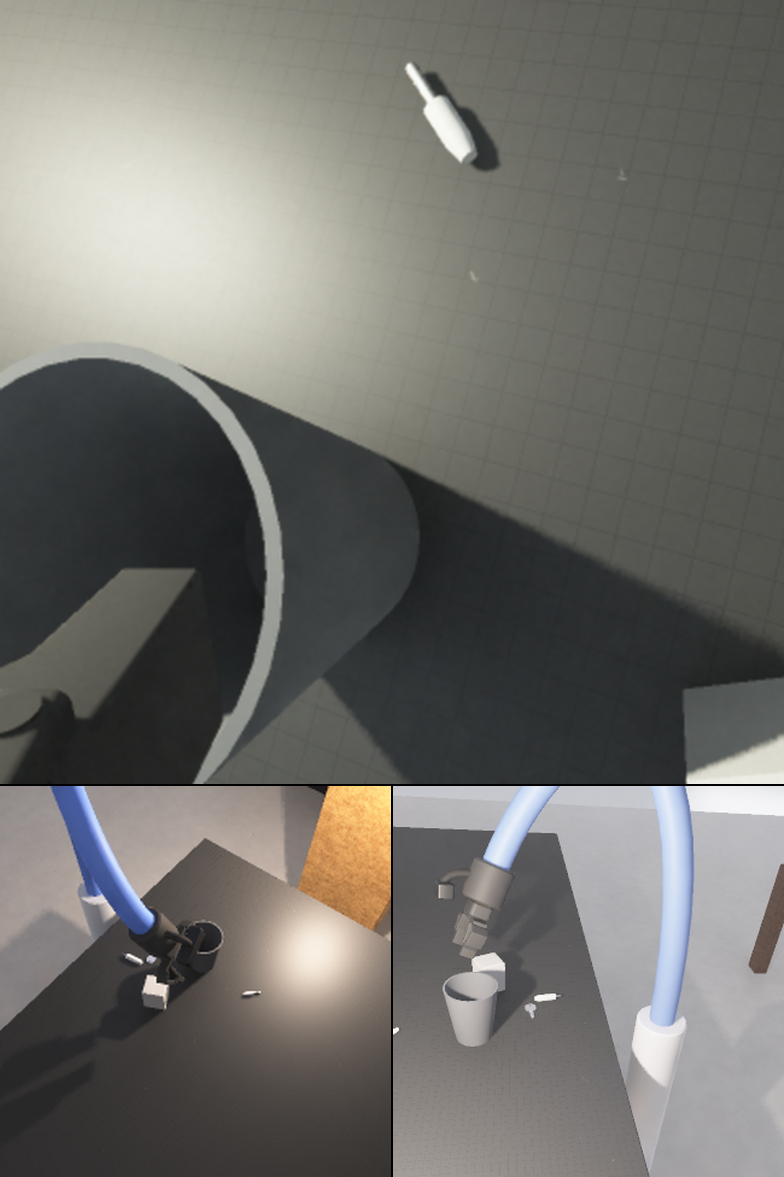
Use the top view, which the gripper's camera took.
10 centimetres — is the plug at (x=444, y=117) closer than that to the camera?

no

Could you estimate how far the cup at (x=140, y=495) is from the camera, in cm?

around 19.3 centimetres

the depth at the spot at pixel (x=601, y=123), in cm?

around 20.7 centimetres

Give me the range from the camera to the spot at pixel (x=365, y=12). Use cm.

around 24.3 centimetres

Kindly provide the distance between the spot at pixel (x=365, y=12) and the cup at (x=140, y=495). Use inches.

around 6.8 inches

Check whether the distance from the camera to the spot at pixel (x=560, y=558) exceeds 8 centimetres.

yes

